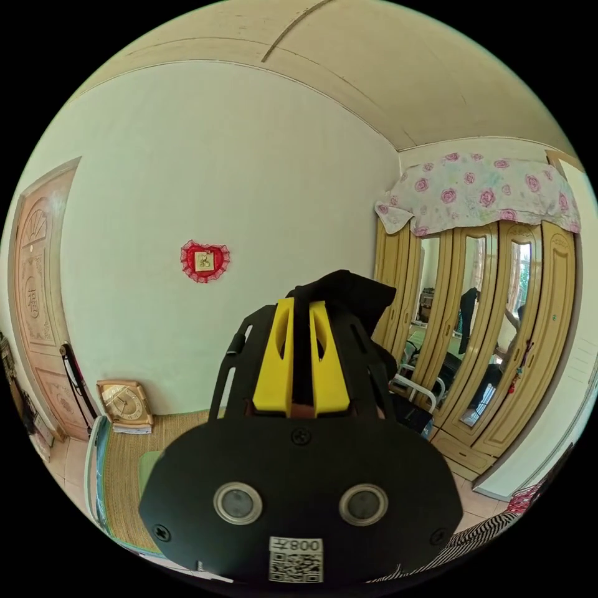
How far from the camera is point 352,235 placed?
4.158 feet

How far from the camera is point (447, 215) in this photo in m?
0.892

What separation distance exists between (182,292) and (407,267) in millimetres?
1593

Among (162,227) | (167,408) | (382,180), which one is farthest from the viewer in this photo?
(382,180)

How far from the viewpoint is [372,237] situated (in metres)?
1.407

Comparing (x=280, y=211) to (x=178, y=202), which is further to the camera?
(x=280, y=211)

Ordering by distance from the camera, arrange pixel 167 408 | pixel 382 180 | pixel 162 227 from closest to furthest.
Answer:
pixel 162 227 → pixel 167 408 → pixel 382 180

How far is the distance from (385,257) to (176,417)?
82.51 inches

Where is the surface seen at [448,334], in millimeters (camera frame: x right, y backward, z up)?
(1016, -970, -198)

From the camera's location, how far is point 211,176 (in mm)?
643

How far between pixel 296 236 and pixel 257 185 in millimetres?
376

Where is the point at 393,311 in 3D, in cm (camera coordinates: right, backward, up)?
(80.3, -143.2, -5.2)

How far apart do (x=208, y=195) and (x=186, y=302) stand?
0.541m

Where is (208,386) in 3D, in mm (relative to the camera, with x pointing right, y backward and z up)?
(-620, -983, -529)

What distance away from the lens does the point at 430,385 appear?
103.9cm

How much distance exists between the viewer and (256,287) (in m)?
0.972

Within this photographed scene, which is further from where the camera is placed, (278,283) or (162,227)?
(278,283)

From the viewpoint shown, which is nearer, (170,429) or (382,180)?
(170,429)

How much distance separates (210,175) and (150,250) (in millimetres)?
456

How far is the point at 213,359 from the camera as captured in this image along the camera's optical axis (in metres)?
0.952

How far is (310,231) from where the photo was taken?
105.3cm

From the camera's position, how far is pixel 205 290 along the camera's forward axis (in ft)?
2.692

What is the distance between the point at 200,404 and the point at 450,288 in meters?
1.923
